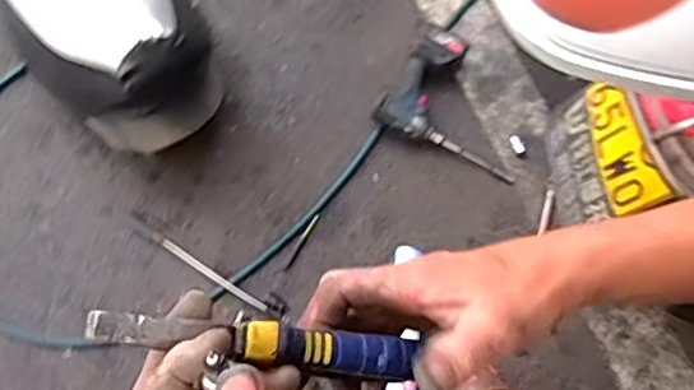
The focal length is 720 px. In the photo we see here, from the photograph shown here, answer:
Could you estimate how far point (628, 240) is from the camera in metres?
0.376

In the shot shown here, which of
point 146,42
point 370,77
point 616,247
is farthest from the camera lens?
point 370,77

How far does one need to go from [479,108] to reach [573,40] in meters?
1.019

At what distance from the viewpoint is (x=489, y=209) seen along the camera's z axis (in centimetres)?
144.6

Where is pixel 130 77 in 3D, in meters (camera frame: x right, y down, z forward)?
(-0.359, -0.196, 1.191)

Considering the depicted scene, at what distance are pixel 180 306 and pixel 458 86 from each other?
50.88 inches

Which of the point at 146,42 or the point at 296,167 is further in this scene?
the point at 296,167

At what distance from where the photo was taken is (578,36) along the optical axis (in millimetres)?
515

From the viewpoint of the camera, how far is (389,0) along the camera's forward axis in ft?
5.256

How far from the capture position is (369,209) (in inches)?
56.55

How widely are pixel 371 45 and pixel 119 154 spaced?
588 mm

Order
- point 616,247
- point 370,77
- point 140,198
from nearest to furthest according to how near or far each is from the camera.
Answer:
point 616,247 < point 140,198 < point 370,77

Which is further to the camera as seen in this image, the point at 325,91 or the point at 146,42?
the point at 325,91

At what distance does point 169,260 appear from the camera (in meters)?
1.386

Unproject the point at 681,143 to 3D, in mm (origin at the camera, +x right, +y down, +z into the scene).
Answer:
(377, -58, 808)

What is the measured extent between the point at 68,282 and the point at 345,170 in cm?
57.7

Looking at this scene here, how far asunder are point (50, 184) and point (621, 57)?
120.0cm

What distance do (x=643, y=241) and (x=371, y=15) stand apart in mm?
1300

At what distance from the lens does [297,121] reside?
1.531 m

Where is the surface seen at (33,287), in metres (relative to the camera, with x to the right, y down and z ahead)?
(-0.596, 0.176, 1.365)

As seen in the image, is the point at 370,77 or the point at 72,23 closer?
the point at 72,23

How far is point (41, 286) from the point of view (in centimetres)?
136.6

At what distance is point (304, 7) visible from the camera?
1631 millimetres
